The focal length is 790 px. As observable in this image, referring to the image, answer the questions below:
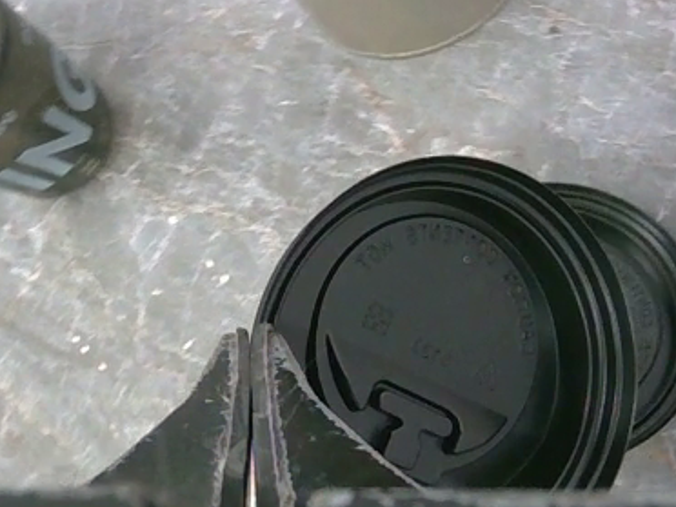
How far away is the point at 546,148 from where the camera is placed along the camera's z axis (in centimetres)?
29.9

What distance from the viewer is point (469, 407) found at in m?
0.162

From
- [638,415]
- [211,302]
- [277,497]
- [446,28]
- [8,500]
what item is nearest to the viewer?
[8,500]

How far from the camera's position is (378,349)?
163mm

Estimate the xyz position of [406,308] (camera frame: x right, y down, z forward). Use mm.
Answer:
(14, 11, 164)

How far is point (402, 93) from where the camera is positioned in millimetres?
327

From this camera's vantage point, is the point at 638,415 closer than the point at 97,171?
Yes

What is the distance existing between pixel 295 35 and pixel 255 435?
28.5 centimetres

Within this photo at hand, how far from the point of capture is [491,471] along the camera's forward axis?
0.162 m

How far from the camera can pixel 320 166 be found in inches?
13.06

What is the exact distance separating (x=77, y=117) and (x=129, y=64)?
0.060 metres

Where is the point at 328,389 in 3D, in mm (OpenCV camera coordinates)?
(-2, 28, 161)

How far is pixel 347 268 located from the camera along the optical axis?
0.538ft

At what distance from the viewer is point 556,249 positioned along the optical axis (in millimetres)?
165

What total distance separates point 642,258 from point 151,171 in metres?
0.216

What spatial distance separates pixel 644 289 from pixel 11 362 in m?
0.281

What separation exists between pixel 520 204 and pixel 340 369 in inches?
2.01

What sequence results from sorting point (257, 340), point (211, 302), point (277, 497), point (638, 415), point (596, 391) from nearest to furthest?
point (277, 497)
point (257, 340)
point (596, 391)
point (638, 415)
point (211, 302)

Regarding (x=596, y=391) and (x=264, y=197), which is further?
(x=264, y=197)

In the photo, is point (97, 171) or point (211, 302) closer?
point (211, 302)

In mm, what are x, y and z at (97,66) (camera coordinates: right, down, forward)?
(-124, -96, 394)

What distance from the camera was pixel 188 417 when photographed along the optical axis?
0.322ft

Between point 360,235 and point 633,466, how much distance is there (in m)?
0.152
